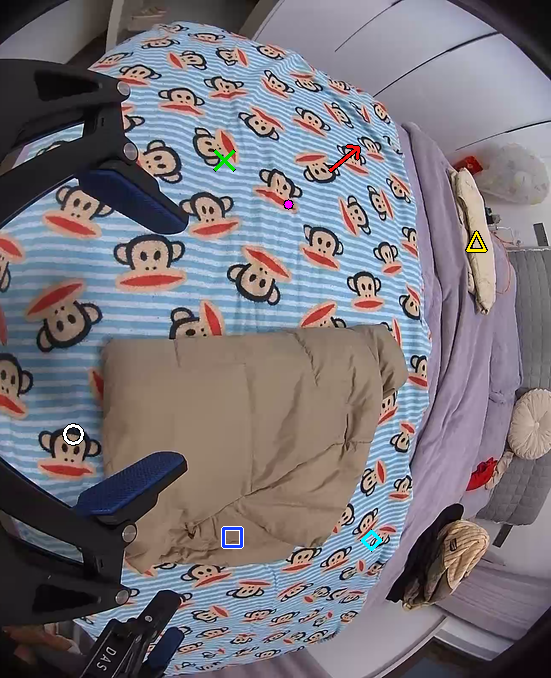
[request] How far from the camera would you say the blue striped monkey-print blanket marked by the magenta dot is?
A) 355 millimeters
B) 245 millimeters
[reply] A
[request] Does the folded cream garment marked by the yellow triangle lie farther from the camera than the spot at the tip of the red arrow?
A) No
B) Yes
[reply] B
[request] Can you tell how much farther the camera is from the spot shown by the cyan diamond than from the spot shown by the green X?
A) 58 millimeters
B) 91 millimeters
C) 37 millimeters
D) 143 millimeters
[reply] D
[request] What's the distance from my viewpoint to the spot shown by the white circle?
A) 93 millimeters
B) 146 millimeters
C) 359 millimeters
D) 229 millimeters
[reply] D
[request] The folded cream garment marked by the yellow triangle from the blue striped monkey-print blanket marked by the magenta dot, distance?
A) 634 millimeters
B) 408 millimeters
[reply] A
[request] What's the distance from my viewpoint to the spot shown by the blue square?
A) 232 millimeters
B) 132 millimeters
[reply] A
